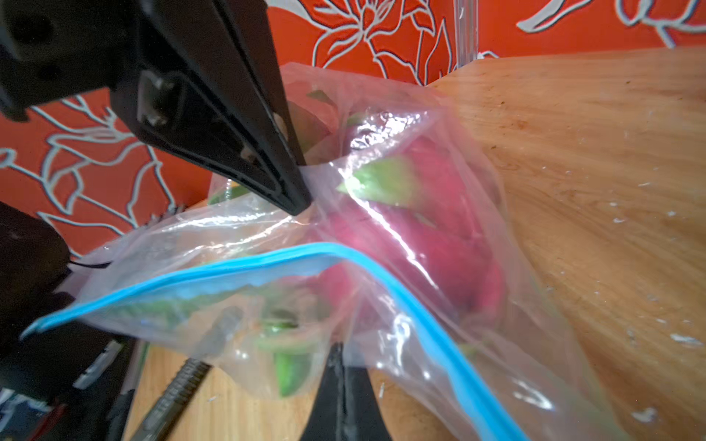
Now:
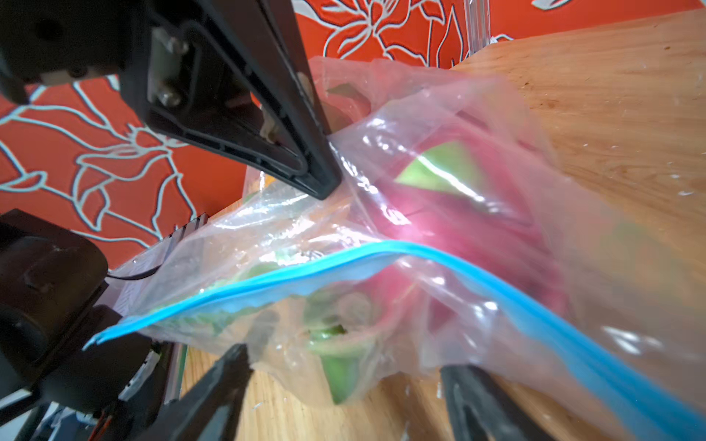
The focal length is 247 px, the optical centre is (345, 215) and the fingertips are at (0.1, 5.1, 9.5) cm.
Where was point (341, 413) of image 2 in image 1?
[290, 409]
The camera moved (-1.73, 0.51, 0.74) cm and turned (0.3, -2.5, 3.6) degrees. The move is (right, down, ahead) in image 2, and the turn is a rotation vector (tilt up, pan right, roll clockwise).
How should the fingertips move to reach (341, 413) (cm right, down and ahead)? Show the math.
In image 1: (290, 409)
Lens distortion: small
Without the rotation = (290, 409) rotated by (-0.3, 2.5, -3.6) degrees = (313, 412)
Disparity in x = 313 - 341 = -28 px
Pixels from centre = 313 - 345 = -32 px
Depth = (focal length * move right - pixels from centre * move ahead) / disparity = (247 * (-1.73) - (-32) * 0.74) / (-28) = (-427.31 - (-23.68)) / (-28) = -403.63 / (-28) = 14.4 cm
Right of the camera ~ -0.2 cm
Down from the camera ~ 10.8 cm
Offset = (right, down, depth) - fingertips = (-0.2, 10.8, 14.4) - (0.1, 5.1, 9.5) = (-0.3, 5.7, 4.9) cm
Between the fingers? no
